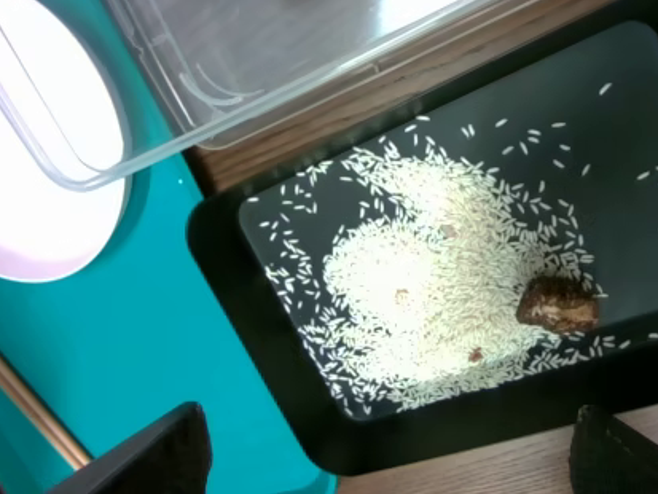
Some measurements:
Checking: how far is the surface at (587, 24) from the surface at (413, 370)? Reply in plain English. I get 21.4 cm.
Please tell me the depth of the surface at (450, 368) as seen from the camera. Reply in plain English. 31.2 cm from the camera.
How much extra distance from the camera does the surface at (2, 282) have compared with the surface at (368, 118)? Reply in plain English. Depth difference is 13.7 cm.
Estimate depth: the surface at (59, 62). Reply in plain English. I'd say 32.5 cm.
